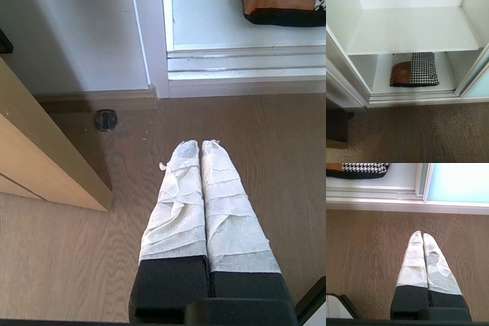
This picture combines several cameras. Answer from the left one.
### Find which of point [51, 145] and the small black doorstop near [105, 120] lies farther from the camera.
The small black doorstop near [105, 120].

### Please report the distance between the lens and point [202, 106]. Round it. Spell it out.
Eighty-three centimetres.

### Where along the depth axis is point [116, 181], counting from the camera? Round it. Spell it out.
Seventy-seven centimetres.

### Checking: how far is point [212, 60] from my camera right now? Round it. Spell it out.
Eighty centimetres.

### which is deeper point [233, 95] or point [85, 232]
Point [233, 95].

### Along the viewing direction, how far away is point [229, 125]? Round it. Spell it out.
Eighty-one centimetres.

